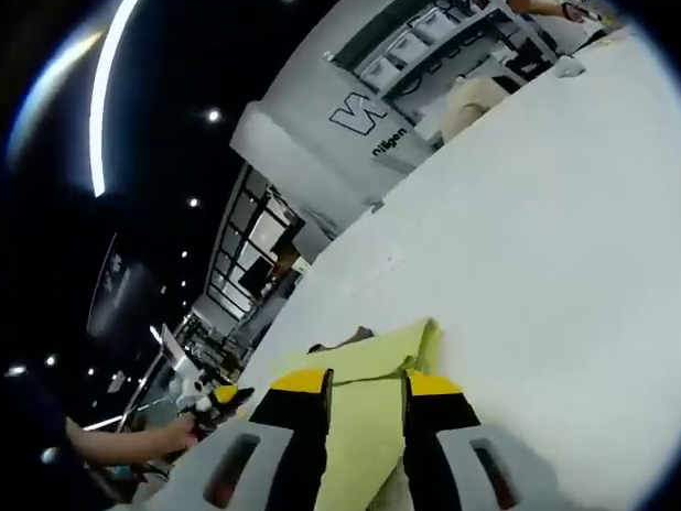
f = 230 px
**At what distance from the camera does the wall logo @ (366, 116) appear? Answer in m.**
2.271m

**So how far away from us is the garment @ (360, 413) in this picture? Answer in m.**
0.171m

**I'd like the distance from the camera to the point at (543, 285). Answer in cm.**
12.5cm

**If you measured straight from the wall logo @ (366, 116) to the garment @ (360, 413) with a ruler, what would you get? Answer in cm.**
272.4cm

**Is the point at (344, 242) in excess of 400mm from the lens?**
yes

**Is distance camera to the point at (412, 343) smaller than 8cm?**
no

